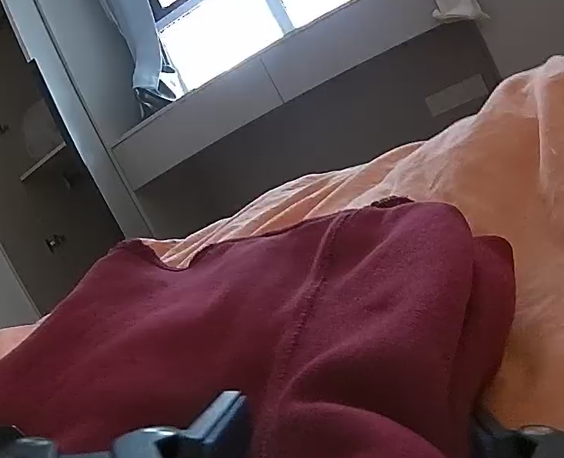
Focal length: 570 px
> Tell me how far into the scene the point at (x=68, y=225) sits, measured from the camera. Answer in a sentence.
The camera sees the point at (x=68, y=225) at a depth of 222.2 cm.
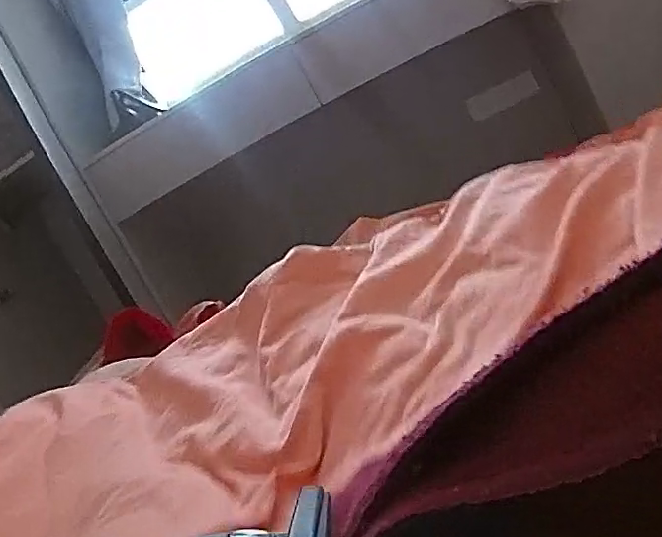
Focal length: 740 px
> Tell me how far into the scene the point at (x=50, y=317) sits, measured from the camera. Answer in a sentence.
The camera sees the point at (x=50, y=317) at a depth of 231.7 cm.
